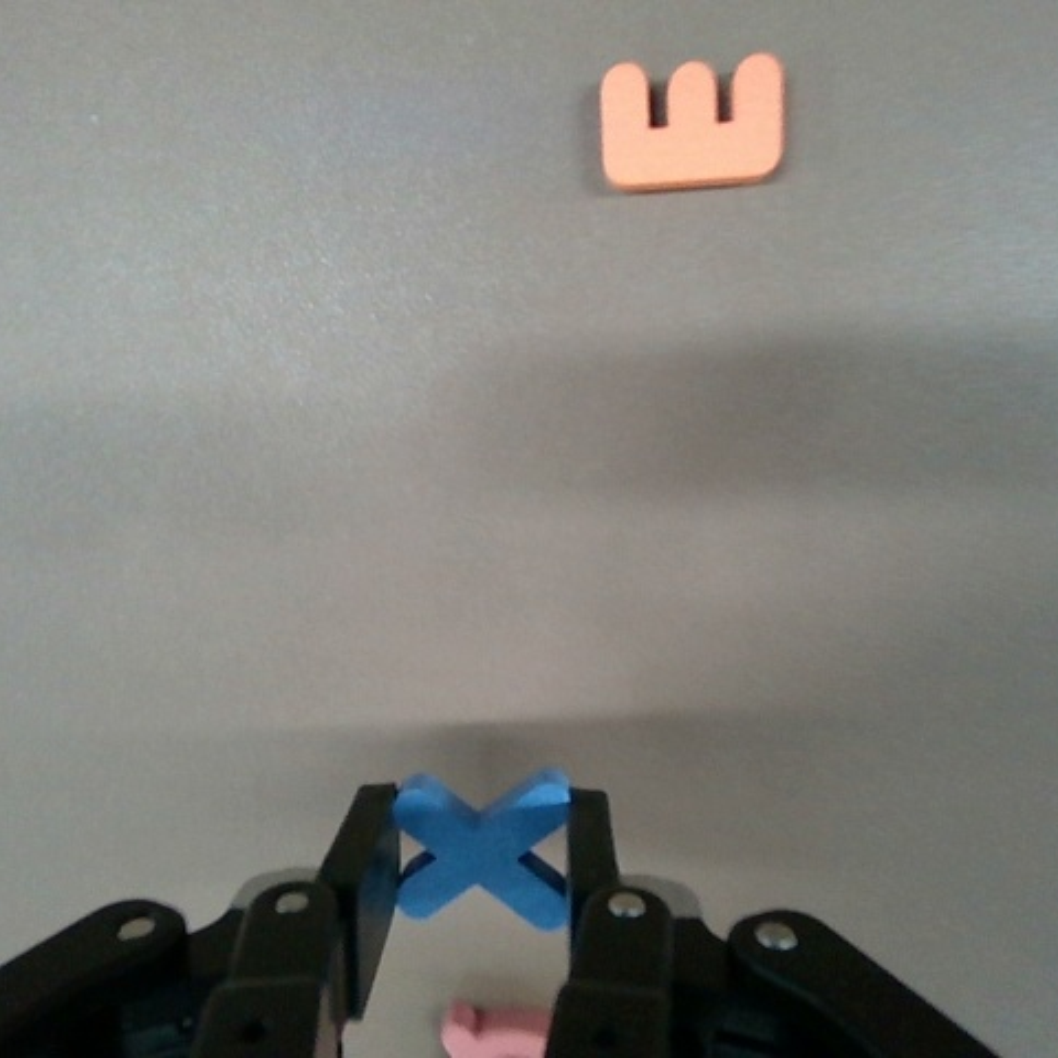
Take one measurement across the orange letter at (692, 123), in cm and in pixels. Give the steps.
Actual size ~ 3.3 cm
Edges: (601, 130), (786, 117)
Size in the image = sqrt((786 - 601)**2 + (130 - 117)**2) = 185 px
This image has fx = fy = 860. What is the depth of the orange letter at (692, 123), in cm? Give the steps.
Depth = focal length * actual size / size in the image = 860 * 3.3 / 185 = 15.3 cm
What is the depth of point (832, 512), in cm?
17.2
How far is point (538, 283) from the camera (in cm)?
16.7
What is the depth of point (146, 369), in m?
0.18
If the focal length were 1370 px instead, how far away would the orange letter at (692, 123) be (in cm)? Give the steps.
Depth = focal length * actual size / size in the image = 1370 * 3.3 / 185 = 24.4 cm
